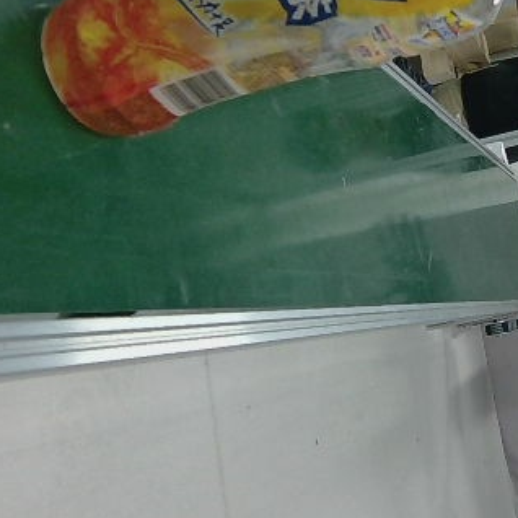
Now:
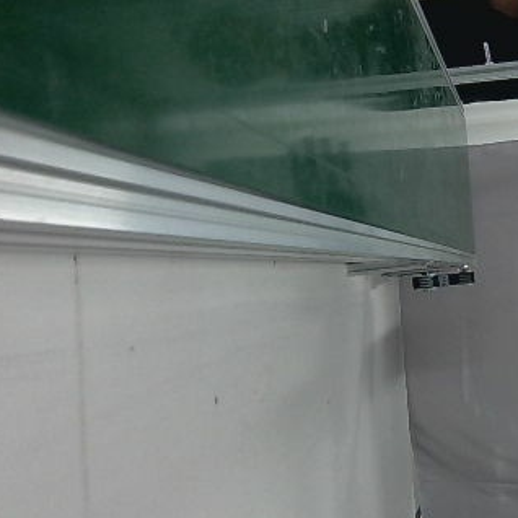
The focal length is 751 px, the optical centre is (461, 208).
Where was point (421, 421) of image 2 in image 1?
[514, 453]
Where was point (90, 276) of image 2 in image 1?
[216, 358]
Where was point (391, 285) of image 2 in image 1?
[472, 332]
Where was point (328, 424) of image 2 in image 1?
[418, 458]
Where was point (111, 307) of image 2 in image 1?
[232, 378]
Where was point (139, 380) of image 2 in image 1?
[256, 429]
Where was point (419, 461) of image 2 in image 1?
[517, 490]
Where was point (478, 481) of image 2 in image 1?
out of view
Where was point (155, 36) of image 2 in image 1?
[232, 245]
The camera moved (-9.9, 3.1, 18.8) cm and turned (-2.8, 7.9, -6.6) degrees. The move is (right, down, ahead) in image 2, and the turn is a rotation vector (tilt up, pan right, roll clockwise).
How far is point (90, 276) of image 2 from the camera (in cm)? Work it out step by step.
In image 1: (216, 358)
Lens distortion: small
Without the rotation = (216, 358) rotated by (2.8, -7.9, 6.6) degrees = (83, 291)
Parallax in y = 291 − 276 = 15 px
Pixels from centre = 291 − 208 = 83 px
Depth = (focal length × move down − pixels from centre × move ahead) ÷ parallax = (751 × 3.1 − 83 × 18.8) ÷ 15 = (2328.1 − 1560.4) ÷ 15 = 767.7 ÷ 15 = 51.2 cm
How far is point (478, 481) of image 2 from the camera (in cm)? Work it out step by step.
In image 1: out of view, so can't triangulate
Depth by eye ≈ 167.3 cm
